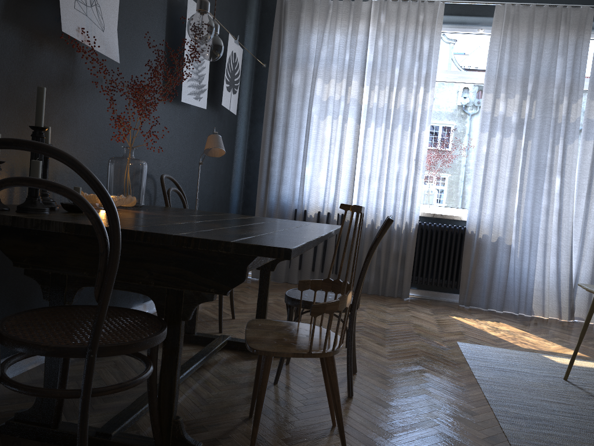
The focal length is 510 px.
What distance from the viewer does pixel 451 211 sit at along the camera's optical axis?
5.16 meters

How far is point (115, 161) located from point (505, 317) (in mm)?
3544

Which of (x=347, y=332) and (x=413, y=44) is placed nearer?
(x=347, y=332)

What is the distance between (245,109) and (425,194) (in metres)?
1.96

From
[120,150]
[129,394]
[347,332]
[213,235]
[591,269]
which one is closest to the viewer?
[213,235]

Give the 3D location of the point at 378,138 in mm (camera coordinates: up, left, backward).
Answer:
(876, -770, -4862)

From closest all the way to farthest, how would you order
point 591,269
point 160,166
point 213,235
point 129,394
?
point 213,235, point 129,394, point 160,166, point 591,269

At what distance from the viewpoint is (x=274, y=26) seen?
4.99m

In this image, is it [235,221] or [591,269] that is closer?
[235,221]

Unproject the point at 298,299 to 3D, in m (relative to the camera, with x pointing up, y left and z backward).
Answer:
(-0.31, -0.01, -2.32)

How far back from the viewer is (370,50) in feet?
16.0

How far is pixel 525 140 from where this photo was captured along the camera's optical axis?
182 inches

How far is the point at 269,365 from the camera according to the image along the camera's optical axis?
1670 millimetres

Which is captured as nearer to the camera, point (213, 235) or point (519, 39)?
point (213, 235)

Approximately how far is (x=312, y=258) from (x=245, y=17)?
2356mm

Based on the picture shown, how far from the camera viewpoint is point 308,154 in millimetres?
5052

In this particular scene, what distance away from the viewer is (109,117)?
8.87 ft

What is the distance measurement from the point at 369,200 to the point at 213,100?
1723 mm

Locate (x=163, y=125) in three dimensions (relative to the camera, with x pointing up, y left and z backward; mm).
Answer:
(685, 866, -3345)

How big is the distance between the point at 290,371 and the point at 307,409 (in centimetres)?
45

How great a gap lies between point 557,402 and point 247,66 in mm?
3934

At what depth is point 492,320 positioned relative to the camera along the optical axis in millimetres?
4286

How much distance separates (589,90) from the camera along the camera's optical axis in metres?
4.57
